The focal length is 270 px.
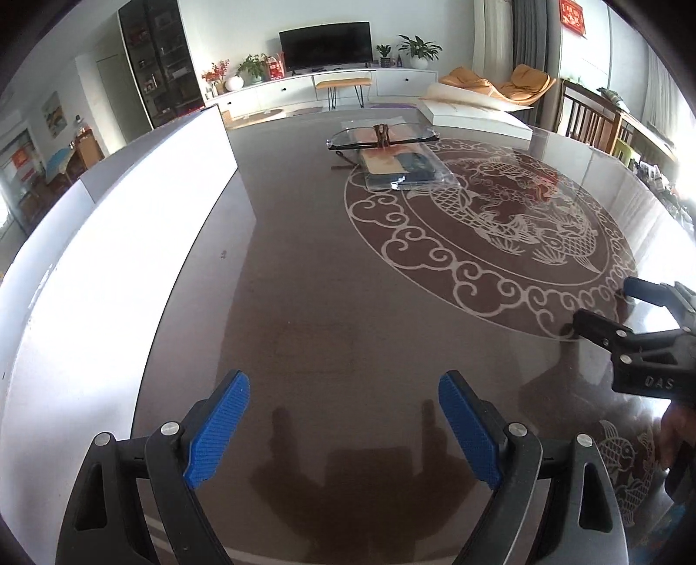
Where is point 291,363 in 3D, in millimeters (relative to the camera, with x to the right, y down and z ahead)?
(-31, 39, 154)

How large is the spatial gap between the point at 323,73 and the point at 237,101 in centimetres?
91.7

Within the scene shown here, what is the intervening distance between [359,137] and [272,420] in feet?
1.172

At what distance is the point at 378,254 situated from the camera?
0.198 meters

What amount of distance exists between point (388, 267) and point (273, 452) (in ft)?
0.469

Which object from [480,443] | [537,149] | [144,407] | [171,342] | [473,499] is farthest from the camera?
[537,149]

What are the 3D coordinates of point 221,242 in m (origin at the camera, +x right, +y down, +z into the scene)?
(-0.115, -0.052, 0.230)

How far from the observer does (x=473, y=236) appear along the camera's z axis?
0.203 m

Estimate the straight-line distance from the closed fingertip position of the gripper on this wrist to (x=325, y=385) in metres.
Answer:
0.022

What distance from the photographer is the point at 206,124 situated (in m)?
0.230

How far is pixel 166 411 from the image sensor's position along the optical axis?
0.455ft

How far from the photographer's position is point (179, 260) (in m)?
0.213

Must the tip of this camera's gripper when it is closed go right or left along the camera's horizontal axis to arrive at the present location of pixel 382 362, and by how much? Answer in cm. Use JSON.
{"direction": "right", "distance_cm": 2.3}

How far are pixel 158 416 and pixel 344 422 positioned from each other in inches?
4.99

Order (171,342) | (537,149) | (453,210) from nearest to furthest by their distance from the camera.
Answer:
(171,342)
(453,210)
(537,149)

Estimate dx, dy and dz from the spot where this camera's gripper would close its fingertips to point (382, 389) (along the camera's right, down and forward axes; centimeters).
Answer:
(2.2, 1.5, 0.9)

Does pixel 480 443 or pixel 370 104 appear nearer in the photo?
pixel 480 443

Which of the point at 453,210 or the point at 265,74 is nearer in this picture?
the point at 453,210

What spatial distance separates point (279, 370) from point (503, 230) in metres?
0.218

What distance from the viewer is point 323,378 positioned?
0.482ft

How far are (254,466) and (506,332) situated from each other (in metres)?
0.173

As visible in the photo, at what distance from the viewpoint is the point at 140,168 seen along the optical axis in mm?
143

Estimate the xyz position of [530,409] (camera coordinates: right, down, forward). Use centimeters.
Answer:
(11.1, 6.6, 12.0)

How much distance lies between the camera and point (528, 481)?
4.3 centimetres

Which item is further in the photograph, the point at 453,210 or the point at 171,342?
the point at 453,210

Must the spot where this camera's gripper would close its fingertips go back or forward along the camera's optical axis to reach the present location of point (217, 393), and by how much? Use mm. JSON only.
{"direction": "back", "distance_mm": 40}

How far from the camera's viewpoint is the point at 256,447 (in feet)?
0.412
